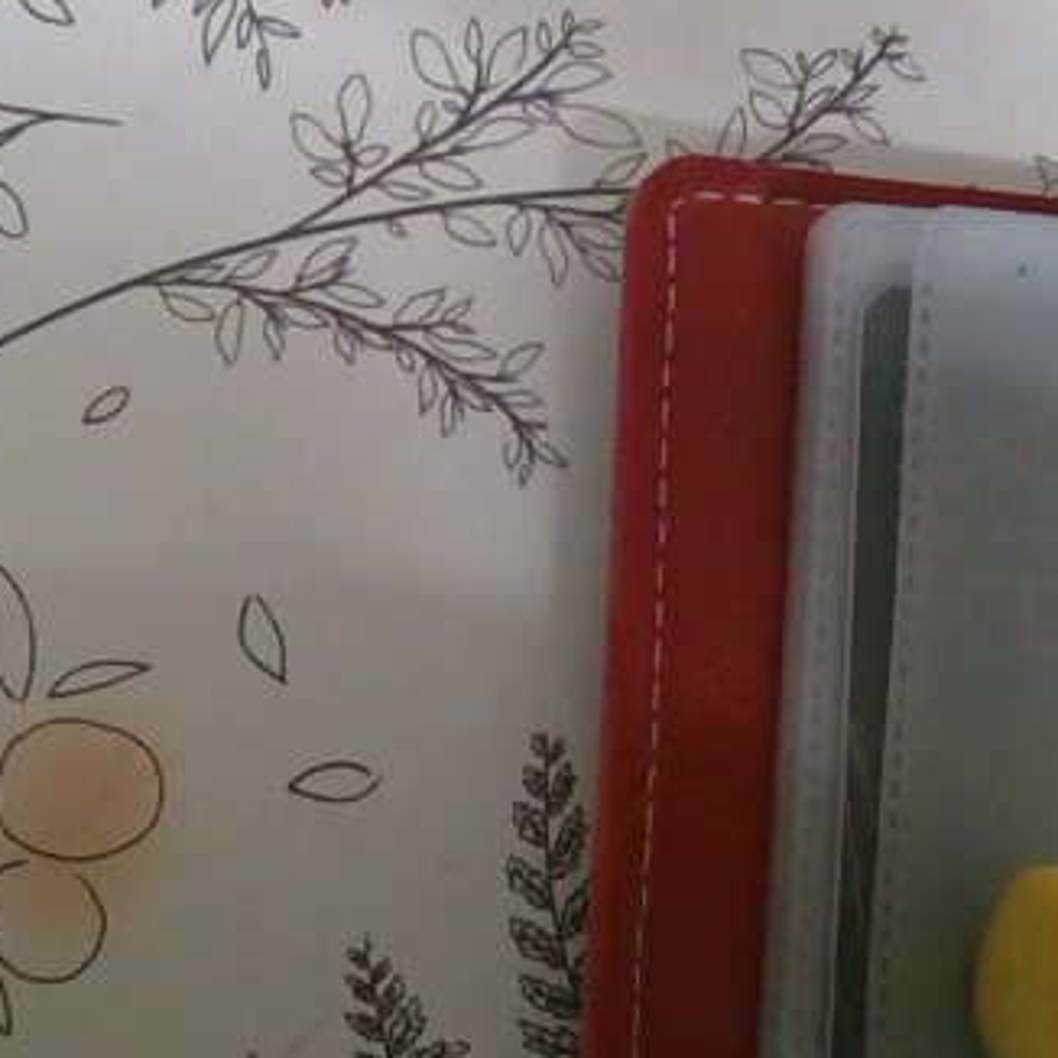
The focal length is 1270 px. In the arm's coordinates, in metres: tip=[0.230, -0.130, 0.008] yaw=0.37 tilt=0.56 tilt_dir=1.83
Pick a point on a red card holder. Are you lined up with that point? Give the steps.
Red card holder: pixel (715, 238)
Spot straight below the gripper: (476, 916)
Gap right in the picture ≈ 0.019 m
Gap up in the picture ≈ 0.052 m
Picture right, in the arm's axes = (cos(yaw), sin(yaw)) = (cos(0.37), sin(0.37)) = (0.932, 0.362)
Picture up, in the arm's axes = (-sin(yaw), cos(yaw)) = (-0.362, 0.932)
Move = gap right × picture right + gap up × picture up = 0.019 × (0.932, 0.362) + 0.052 × (-0.362, 0.932) = (-0.001, 0.055) m
New position = tip + move = (0.230, -0.130) + (-0.001, 0.055) = (0.229, -0.075) m
Distance to move = √((-0.001)² + 0.055²) = 0.055 m
Lined up (within 0.02 m)? 0.055 ≥ 0.02, so no
